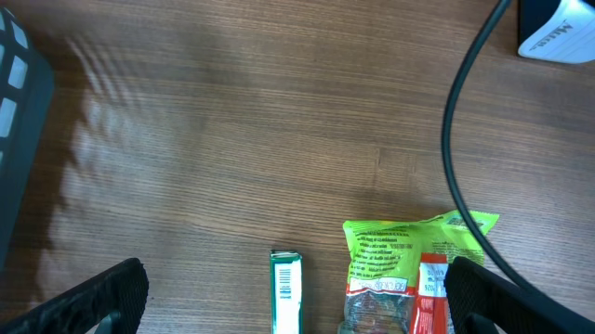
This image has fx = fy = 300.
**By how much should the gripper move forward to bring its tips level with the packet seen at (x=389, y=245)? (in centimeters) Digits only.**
11.7

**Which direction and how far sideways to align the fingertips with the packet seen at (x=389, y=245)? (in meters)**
right: 0.073

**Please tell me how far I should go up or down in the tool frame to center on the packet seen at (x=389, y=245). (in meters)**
down: 0.089

